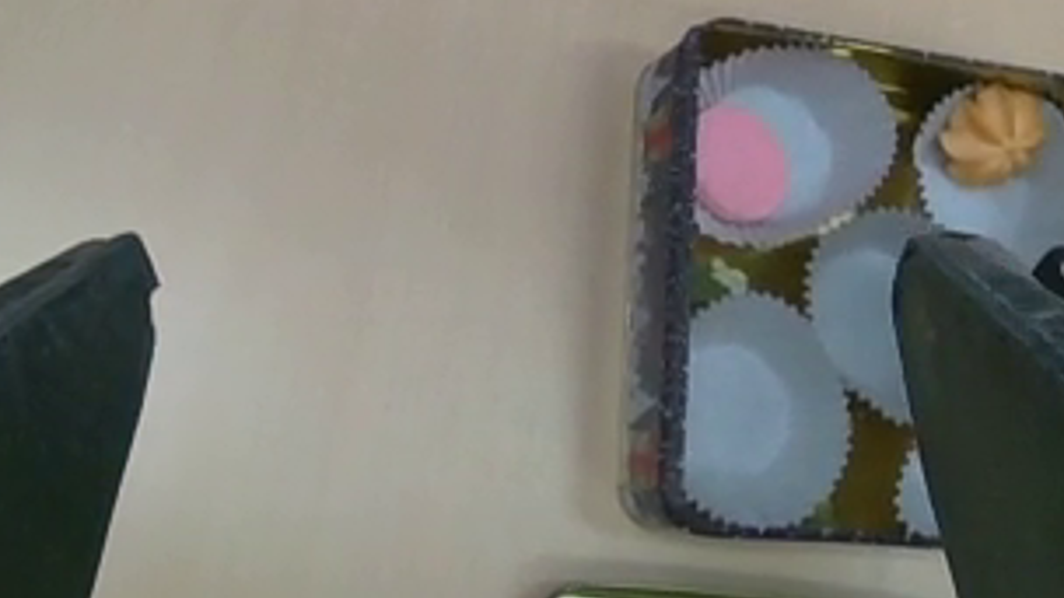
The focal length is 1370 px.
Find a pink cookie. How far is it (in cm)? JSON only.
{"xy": [743, 166], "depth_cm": 48.2}
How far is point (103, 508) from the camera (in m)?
0.136
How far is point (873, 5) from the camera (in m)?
0.546
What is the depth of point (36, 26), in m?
0.447
